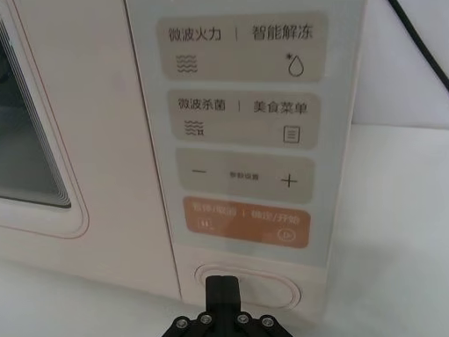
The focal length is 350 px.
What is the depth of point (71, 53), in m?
0.14
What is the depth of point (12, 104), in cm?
17.3
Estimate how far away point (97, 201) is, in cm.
18.7
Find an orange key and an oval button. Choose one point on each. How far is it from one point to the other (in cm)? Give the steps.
Orange key: at (246, 223), depth ≈ 16.1 cm
Oval button: at (275, 287), depth ≈ 17.9 cm
Difference in the image plane ≈ 4.0 cm
Depth difference = 17.9 - 16.1 = 1.8 cm
Total distance = √(difference in the image plane² + depth difference²) = √(4.0² + 1.8²) = 4.4 cm
